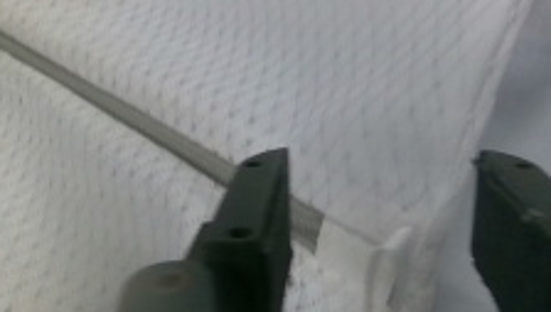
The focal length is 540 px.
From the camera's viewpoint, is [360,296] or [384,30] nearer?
[360,296]

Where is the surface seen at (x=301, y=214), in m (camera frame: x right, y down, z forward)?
(0.008, 0.018, 0.159)

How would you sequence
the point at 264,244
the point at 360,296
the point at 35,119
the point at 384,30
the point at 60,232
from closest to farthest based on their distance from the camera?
the point at 264,244 → the point at 360,296 → the point at 384,30 → the point at 60,232 → the point at 35,119

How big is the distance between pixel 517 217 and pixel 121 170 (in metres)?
0.137

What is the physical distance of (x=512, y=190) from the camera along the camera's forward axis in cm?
8.3

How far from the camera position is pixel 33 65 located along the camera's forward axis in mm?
228

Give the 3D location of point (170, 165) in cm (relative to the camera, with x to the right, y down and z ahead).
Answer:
(-3.4, 0.3, 18.0)

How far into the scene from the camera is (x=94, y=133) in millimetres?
196

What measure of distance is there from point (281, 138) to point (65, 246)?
0.080 m

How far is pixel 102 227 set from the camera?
18.1cm

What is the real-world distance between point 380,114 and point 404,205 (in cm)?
2.8

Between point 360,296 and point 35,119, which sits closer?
point 360,296

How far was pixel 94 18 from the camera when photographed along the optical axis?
0.223 meters

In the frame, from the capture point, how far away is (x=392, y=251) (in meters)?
0.141

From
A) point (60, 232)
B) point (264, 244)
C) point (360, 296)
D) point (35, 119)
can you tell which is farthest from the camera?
point (35, 119)

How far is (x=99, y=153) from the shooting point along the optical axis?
7.49 inches

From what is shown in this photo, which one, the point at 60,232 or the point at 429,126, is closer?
the point at 429,126

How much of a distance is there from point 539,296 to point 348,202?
8.4cm

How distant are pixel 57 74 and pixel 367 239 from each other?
0.469ft

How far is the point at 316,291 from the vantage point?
0.146m

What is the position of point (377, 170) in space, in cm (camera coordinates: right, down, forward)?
(3.0, 0.4, 15.2)

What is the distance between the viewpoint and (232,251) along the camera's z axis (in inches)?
2.97

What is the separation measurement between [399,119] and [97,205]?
0.103m
